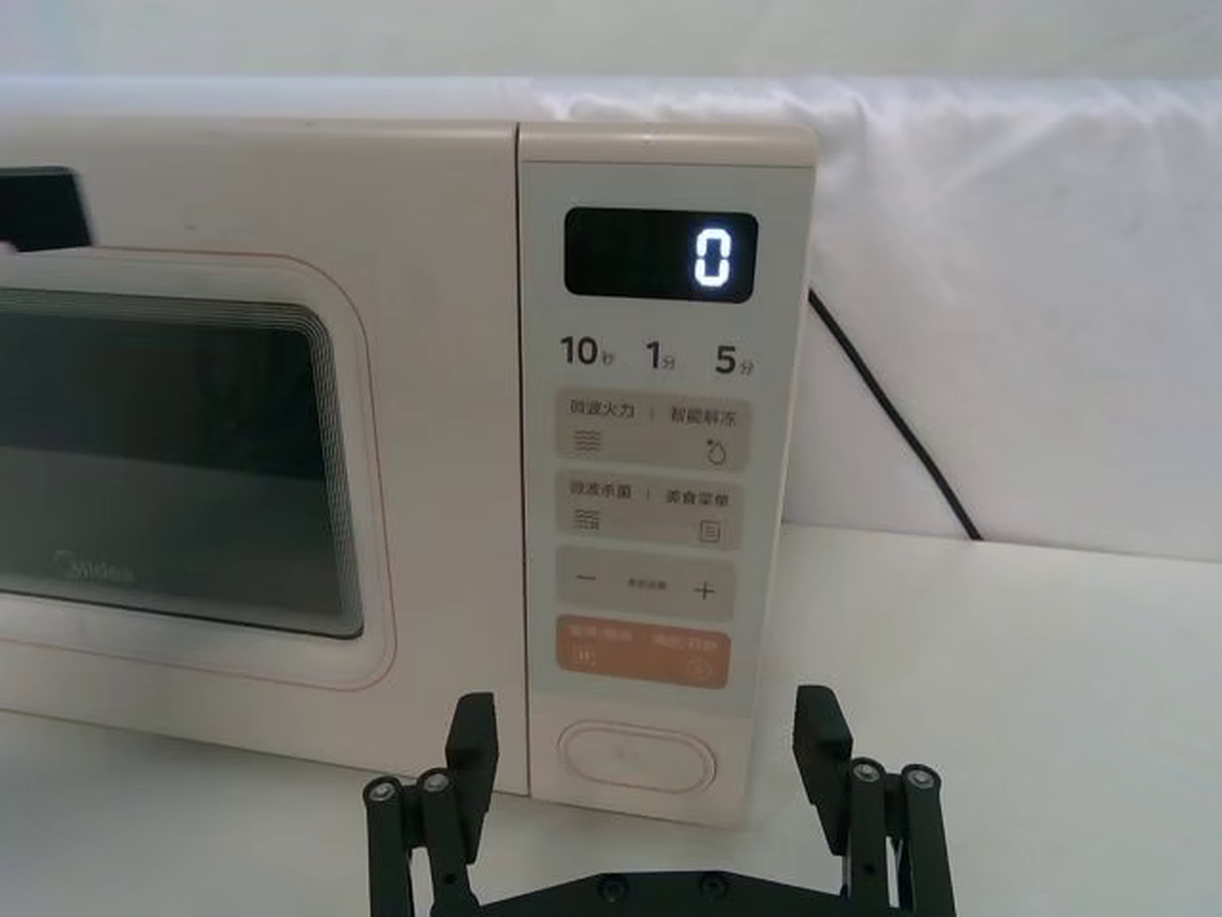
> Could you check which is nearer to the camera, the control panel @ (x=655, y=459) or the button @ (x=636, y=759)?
The control panel.
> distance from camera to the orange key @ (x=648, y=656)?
24.9 centimetres.
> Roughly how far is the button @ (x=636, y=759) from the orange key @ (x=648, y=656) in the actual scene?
4.5 centimetres.
